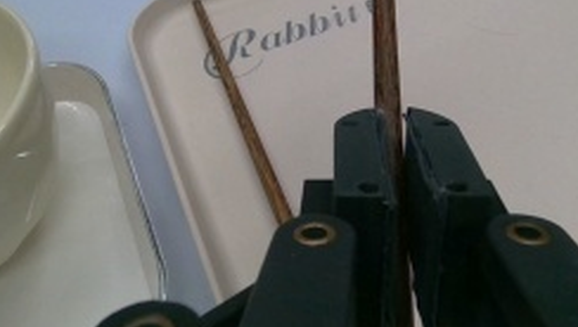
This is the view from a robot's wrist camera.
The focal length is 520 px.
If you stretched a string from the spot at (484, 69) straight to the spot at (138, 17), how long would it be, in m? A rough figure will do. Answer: 0.17 meters
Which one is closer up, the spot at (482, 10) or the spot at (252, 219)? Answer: the spot at (252, 219)
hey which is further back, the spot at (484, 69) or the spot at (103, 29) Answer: the spot at (103, 29)
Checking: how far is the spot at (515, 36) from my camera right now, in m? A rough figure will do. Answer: 0.25 meters
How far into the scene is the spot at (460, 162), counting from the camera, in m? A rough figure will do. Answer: 0.08 meters
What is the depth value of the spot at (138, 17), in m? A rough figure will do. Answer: 0.26 meters
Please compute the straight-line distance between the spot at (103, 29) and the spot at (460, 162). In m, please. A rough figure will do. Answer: 0.25 meters
